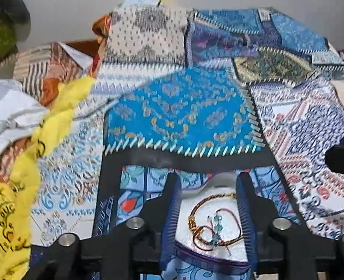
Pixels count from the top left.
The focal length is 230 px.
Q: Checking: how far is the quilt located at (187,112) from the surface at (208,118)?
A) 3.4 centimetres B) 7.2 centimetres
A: A
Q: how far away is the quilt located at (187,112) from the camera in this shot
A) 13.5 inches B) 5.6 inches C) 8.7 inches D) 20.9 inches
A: A
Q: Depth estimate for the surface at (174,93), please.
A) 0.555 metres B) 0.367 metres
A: B
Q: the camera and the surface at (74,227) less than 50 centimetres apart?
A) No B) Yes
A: B
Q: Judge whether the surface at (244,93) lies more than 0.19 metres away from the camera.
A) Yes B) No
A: A
